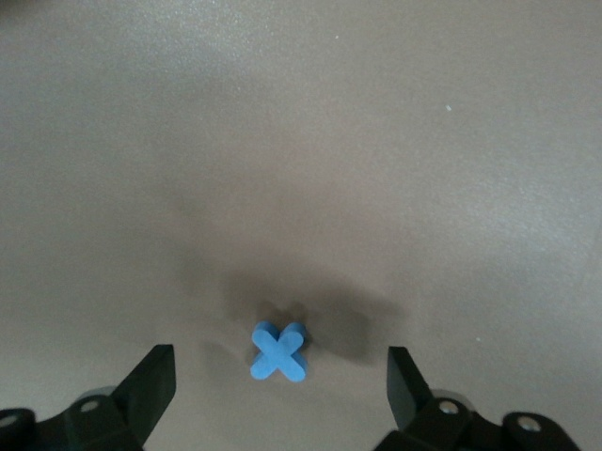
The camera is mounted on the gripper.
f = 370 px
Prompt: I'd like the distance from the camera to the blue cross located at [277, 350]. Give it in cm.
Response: From the lens, the blue cross located at [277, 350] is about 15.5 centimeters away.

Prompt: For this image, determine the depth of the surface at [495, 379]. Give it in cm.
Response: Along the camera's viewing axis, the surface at [495, 379] is 15.9 centimeters out.

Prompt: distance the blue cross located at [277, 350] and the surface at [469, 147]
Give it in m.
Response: The actual distance between the blue cross located at [277, 350] and the surface at [469, 147] is close to 0.113 meters.

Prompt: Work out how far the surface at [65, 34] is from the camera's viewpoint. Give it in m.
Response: The depth of the surface at [65, 34] is 0.141 meters.

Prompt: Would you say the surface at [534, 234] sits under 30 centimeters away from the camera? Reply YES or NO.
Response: YES

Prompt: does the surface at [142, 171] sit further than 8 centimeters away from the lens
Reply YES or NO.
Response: YES

